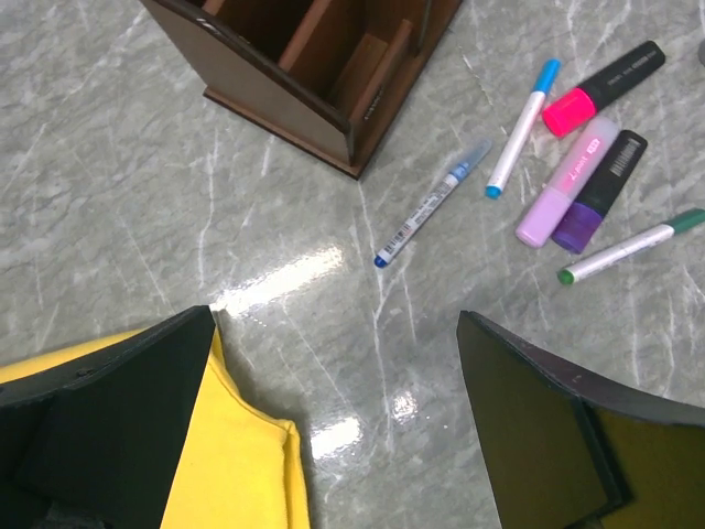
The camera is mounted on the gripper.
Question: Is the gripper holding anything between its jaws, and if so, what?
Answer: No, the gripper's jaws are open with nothing held between them.

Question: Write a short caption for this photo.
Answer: Open gripper above scattered markers and a brown organizer

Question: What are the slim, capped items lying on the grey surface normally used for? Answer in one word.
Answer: Writing

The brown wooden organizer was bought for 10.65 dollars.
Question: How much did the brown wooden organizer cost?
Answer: 10.65 dollars

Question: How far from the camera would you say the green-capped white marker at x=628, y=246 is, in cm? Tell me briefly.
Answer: Approximately 33.1 centimetres.

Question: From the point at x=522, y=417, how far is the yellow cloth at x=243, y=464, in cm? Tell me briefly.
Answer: 26.6 centimetres

